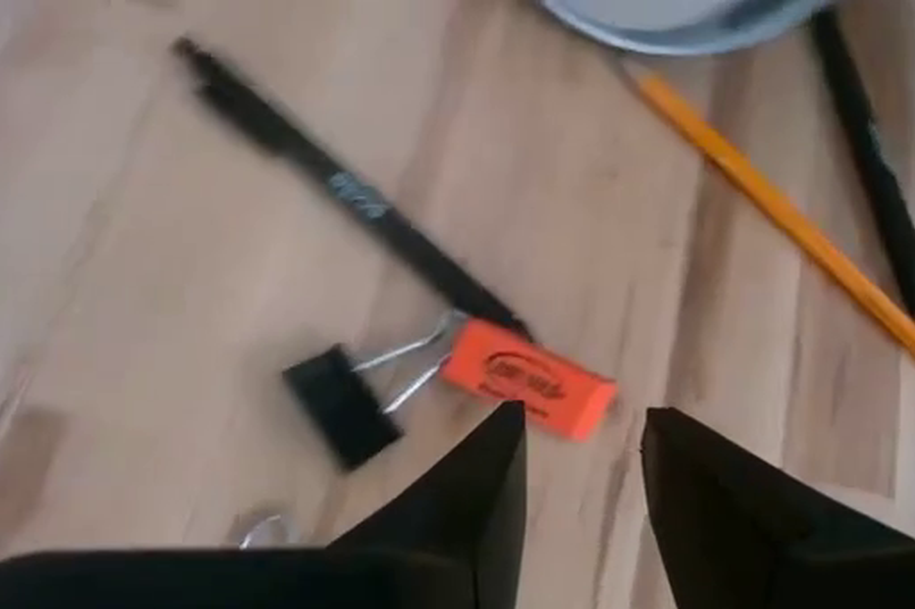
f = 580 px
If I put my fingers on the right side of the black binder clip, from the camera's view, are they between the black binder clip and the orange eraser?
yes

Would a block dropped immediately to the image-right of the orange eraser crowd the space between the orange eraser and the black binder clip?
no

